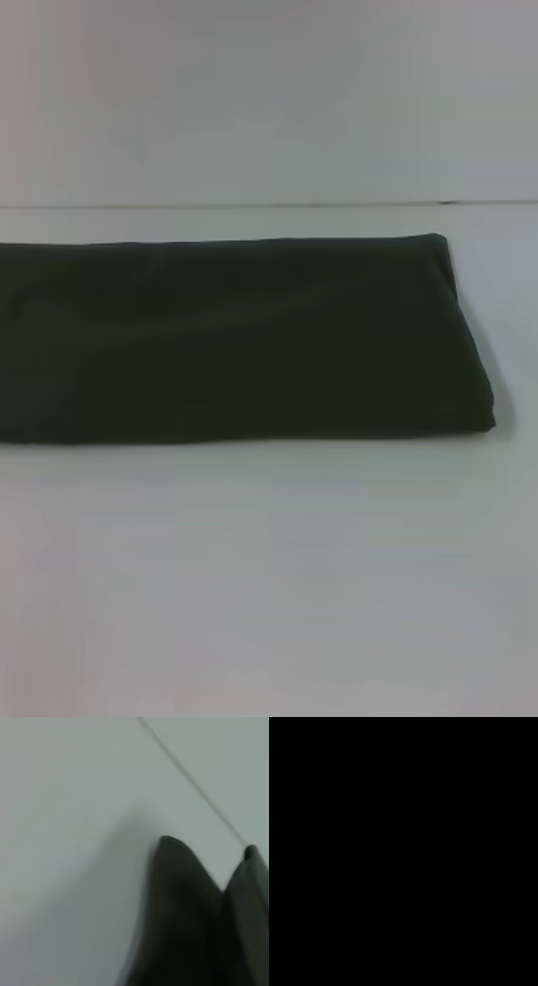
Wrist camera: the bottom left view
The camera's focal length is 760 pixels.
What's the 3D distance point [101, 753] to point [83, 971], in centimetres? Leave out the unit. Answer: 10.7
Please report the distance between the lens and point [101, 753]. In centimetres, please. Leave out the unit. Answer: 30.9
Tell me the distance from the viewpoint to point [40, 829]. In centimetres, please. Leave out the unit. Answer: 25.4
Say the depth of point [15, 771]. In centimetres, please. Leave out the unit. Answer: 25.9
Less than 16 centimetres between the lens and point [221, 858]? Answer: No
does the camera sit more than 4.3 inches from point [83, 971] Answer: Yes
